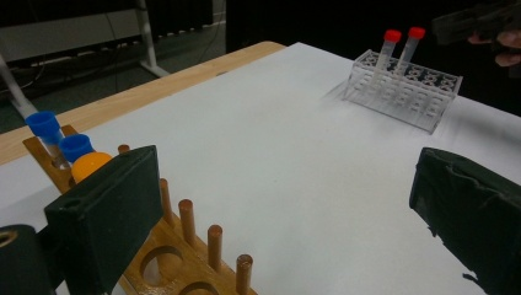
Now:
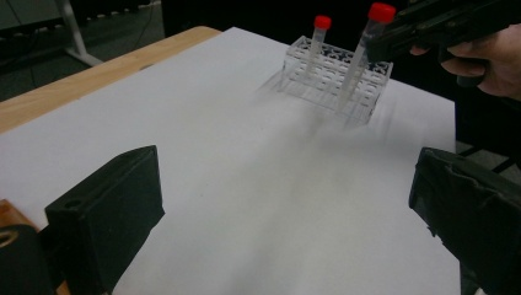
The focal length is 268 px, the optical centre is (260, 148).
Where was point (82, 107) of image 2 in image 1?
[174, 102]
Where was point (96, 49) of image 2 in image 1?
[164, 62]
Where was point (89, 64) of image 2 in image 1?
[157, 75]
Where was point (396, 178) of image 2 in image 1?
hidden
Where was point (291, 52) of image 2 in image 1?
[358, 63]
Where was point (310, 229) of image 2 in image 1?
[376, 221]
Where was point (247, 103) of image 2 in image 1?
[313, 108]
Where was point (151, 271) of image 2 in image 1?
[236, 235]
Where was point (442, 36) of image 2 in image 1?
moved
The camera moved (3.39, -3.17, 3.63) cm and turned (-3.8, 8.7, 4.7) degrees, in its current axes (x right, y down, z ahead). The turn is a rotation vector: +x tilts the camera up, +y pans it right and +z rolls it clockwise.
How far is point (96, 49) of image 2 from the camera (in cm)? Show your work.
Match in image 1: (164, 62)
Lens distortion: small
Without the rotation = (164, 62) rotated by (3.8, -8.7, -4.7) degrees = (104, 46)
Shift in x = 104 − 96 = 8 px, too small to triangulate
Estimated depth ≈ 174.4 cm
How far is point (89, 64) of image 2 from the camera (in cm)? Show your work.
Match in image 1: (157, 75)
Lens distortion: small
Without the rotation = (157, 75) rotated by (3.8, -8.7, -4.7) degrees = (97, 60)
Shift in x = 97 − 89 = 8 px, too small to triangulate
Estimated depth ≈ 155.2 cm
